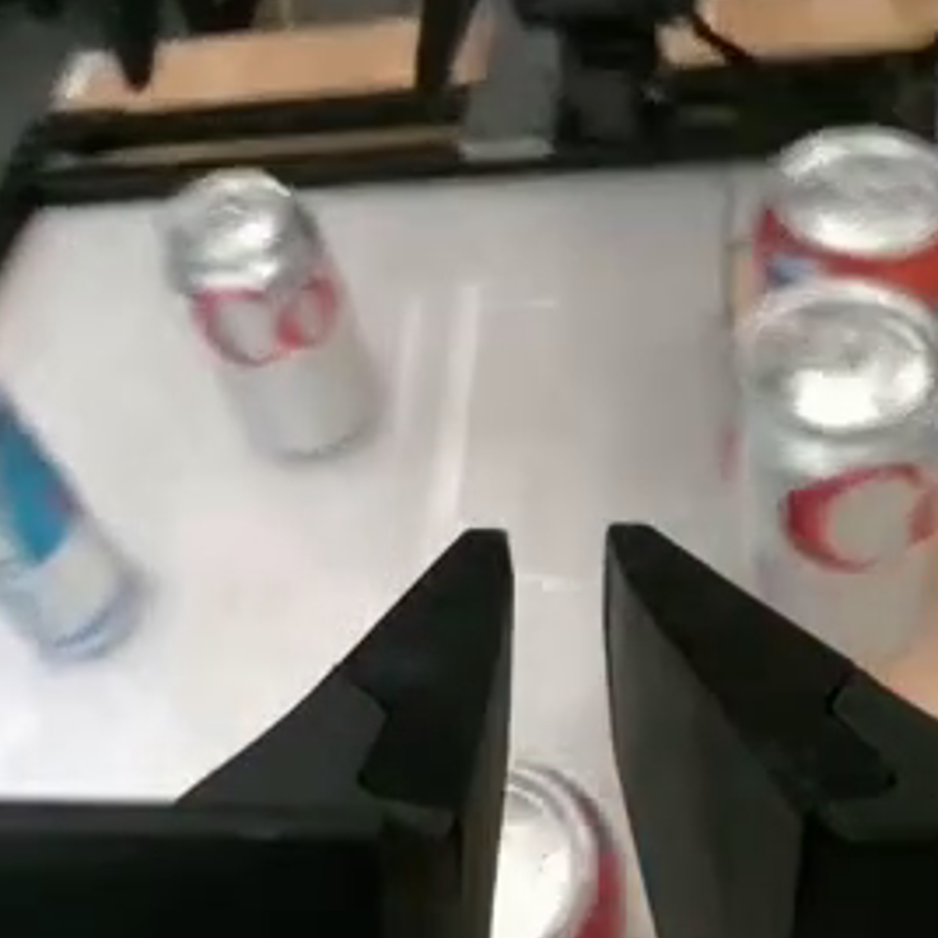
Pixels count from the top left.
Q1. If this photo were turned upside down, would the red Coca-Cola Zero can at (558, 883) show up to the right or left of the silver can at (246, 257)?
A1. left

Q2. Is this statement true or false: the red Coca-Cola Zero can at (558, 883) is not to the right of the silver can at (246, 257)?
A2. false

